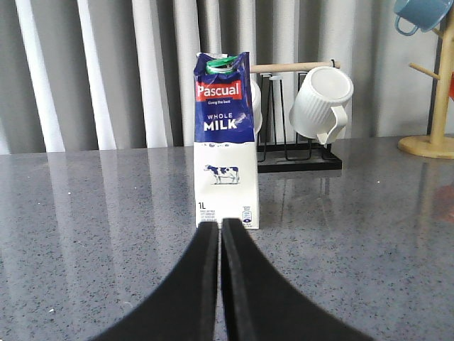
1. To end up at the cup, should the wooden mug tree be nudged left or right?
left
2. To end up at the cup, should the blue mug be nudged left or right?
left
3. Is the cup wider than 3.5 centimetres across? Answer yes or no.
yes
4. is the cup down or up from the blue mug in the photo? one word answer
down
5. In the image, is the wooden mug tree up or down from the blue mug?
down
